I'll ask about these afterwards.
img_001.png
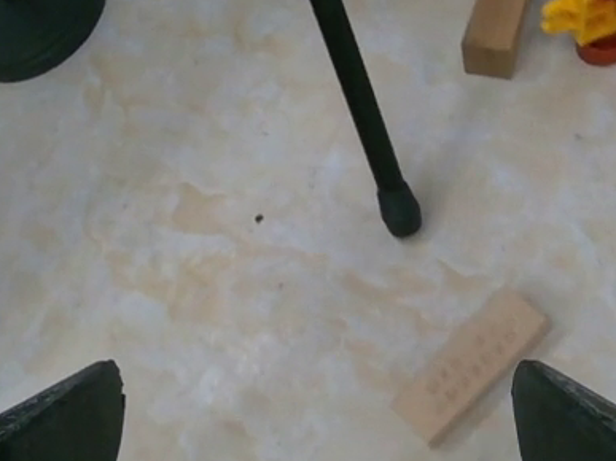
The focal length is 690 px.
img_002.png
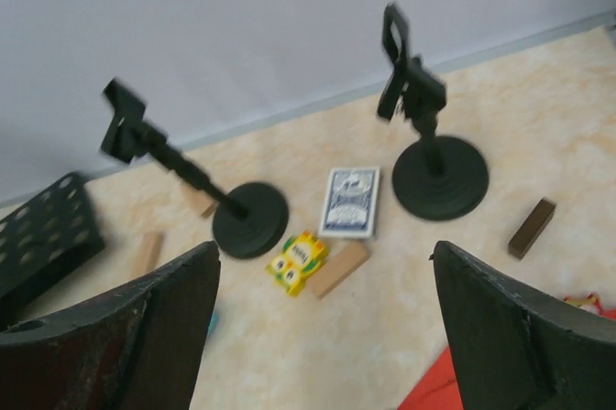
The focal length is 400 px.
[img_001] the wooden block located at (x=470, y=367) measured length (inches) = 2.9
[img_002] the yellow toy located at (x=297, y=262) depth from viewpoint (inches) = 18.0
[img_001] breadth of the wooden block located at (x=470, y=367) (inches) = 1.1
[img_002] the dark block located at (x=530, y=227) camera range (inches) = 14.9
